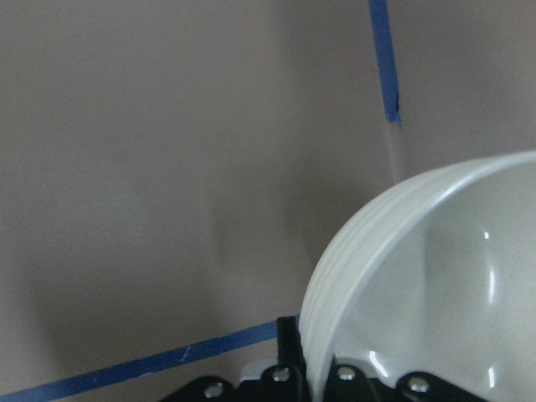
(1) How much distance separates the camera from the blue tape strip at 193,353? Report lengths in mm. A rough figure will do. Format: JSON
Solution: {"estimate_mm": 221}
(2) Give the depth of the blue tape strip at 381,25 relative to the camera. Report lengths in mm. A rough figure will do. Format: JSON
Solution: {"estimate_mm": 207}
